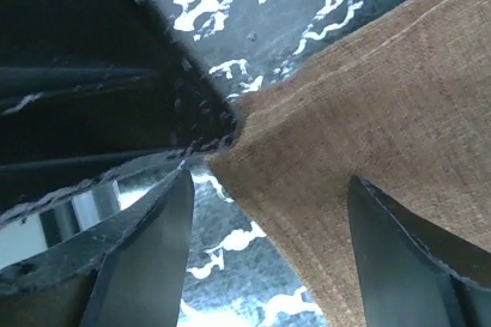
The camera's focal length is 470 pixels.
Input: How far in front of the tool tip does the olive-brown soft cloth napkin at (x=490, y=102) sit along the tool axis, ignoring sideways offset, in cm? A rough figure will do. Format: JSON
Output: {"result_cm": 2}
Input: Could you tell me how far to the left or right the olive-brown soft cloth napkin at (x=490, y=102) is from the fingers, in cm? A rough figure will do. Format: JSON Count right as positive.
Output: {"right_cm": 7}
